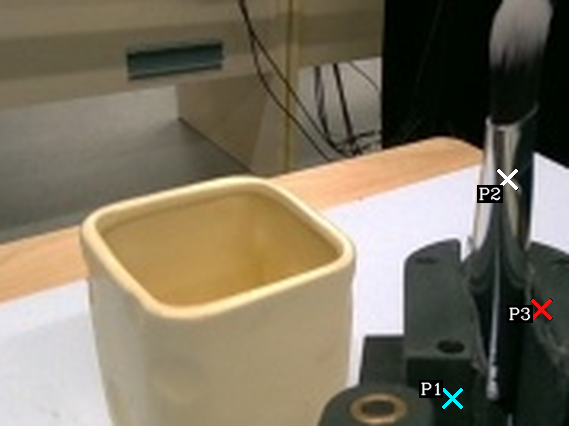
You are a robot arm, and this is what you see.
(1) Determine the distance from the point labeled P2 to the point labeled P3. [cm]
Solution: approx. 1.8 centimeters
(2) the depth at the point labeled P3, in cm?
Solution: approx. 8.4 centimeters
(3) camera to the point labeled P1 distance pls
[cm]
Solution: approx. 7.7 centimeters
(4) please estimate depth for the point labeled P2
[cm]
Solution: approx. 8.8 centimeters
